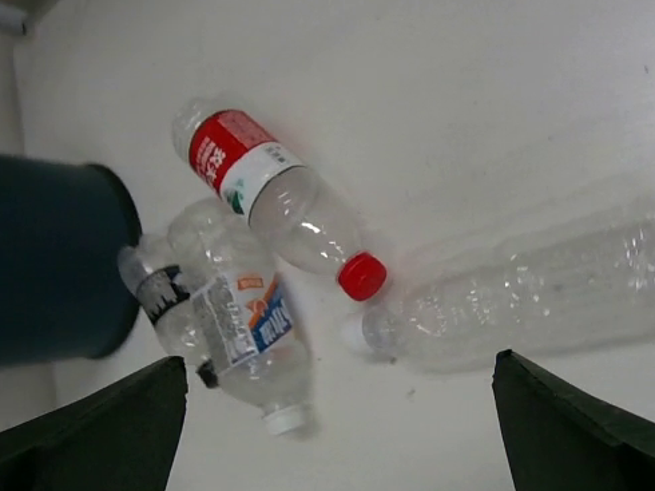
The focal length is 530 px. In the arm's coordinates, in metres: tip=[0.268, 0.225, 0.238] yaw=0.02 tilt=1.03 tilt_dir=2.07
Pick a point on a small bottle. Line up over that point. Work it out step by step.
Small bottle: at (265, 182)
Where the gripper would land: (565, 324)
Error right in the picture: about -0.189 m
Error up in the picture: about 0.100 m
Picture right, in the arm's axes = (cos(yaw), sin(yaw)) = (cos(0.02), sin(0.02)) = (1.000, 0.020)
Picture up, in the arm's axes = (-sin(yaw), cos(yaw)) = (-0.020, 1.000)
Move = error right * picture right + error up * picture up = -0.189 * (1.000, 0.020) + 0.100 * (-0.020, 1.000) = (-0.191, 0.096) m
Goal = tip + move = (0.268, 0.225) + (-0.191, 0.096) = (0.077, 0.321) m
Distance to move = sqrt((-0.191)^2 + 0.096^2) = 0.214 m
Already lined up (within 0.02 m)? 0.214 >= 0.02, so no
